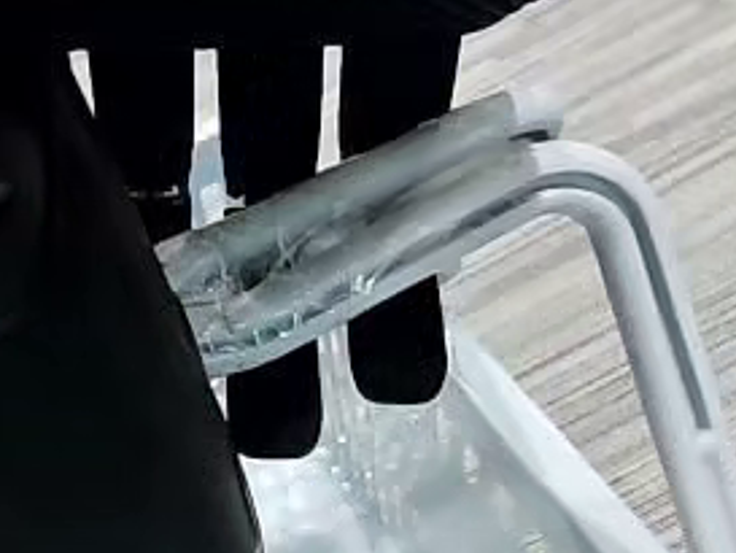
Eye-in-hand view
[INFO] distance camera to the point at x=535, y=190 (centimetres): 11.9
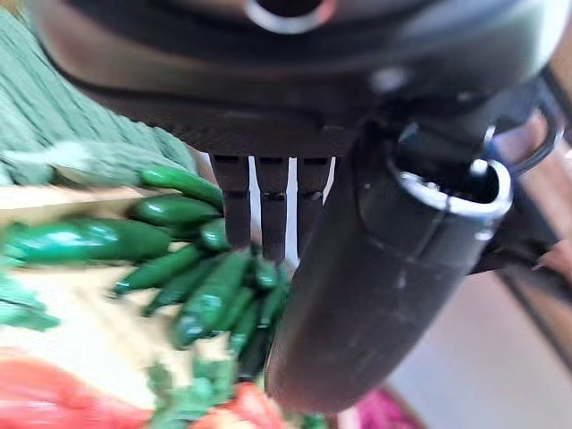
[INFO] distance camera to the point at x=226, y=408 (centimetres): 23.6
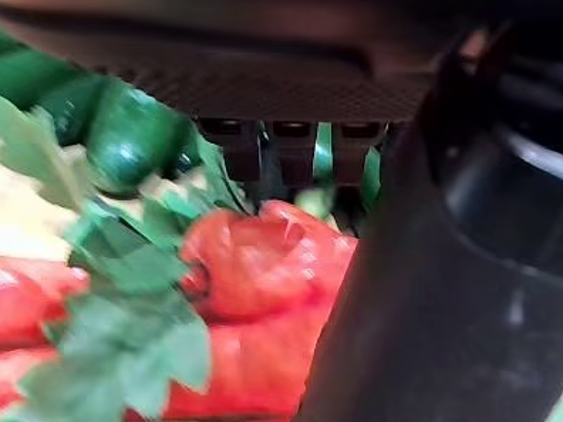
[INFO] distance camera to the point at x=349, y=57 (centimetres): 5.3
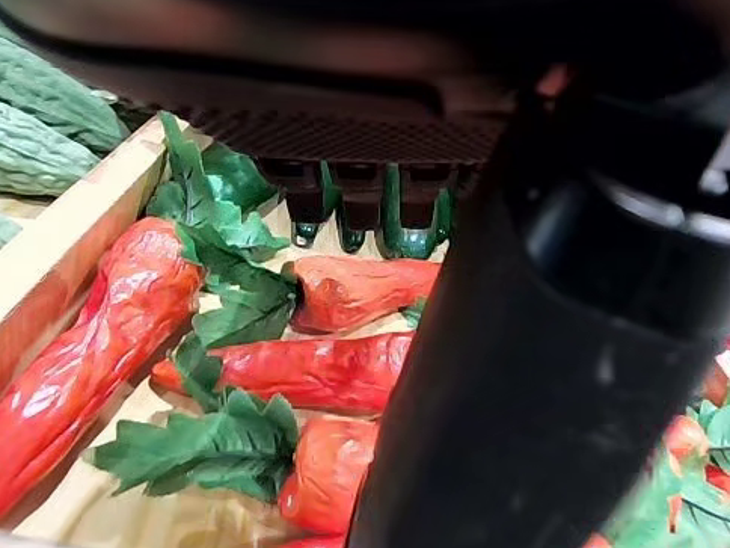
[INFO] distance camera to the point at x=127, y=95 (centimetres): 6.4
